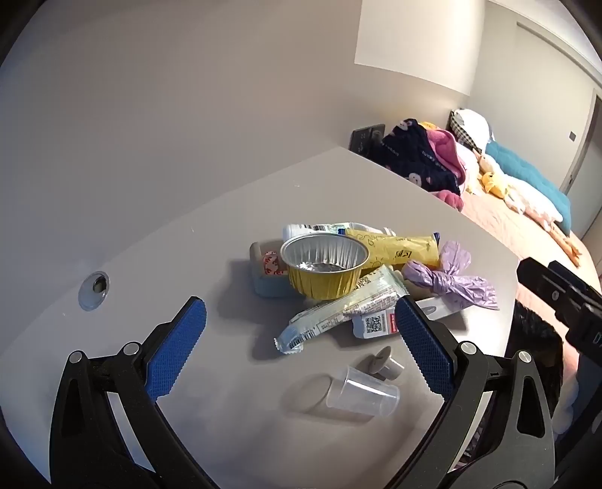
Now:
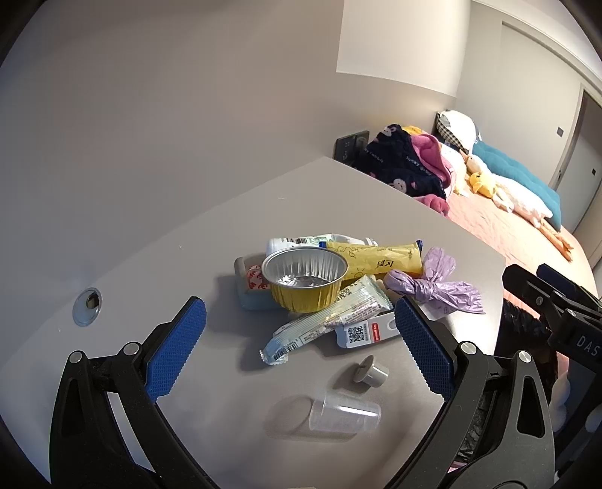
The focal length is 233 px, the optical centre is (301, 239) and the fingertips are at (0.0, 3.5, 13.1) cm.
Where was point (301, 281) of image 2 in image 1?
[319, 268]
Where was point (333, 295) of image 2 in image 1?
[352, 282]
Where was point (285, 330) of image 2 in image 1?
[301, 318]
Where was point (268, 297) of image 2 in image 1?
[284, 283]
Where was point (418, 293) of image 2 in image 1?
[436, 285]
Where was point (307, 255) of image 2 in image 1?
[326, 241]
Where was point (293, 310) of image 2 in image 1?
[311, 297]
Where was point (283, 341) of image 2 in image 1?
[299, 329]
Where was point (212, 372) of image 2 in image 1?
[222, 360]
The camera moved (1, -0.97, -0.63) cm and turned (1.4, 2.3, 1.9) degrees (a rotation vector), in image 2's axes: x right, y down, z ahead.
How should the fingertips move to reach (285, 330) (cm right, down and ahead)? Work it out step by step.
Same point in image 1: (301, 318)
Lens distortion: small
With the camera's turn undone = (301, 318) rotated by (-1.4, -2.3, -1.9) degrees = (294, 325)
Disparity in x = 294 − 285 = 9 px, too small to triangulate
Depth by eye ≈ 20.1 cm
Right of the camera ≈ -1.5 cm
Down from the camera ≈ 8.4 cm
Offset = (right, down, depth) − fingertips = (-1.5, 8.4, 20.1) − (0.0, 3.5, 13.1) = (-1.5, 4.9, 7.0) cm
Between the fingers? no
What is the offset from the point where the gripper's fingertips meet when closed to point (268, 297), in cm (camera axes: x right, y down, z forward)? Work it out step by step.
Same point in image 1: (284, 283)
Lens distortion: small
With the camera's turn undone = (284, 283) rotated by (-1.4, -2.3, -1.9) degrees = (276, 290)
Disparity in x = 276 − 268 = 8 px, too small to triangulate
Depth by eye ≈ 24.2 cm
Right of the camera ≈ -3.6 cm
Down from the camera ≈ 6.3 cm
Offset = (right, down, depth) − fingertips = (-3.6, 6.3, 24.2) − (0.0, 3.5, 13.1) = (-3.6, 2.8, 11.1) cm
Between the fingers? no
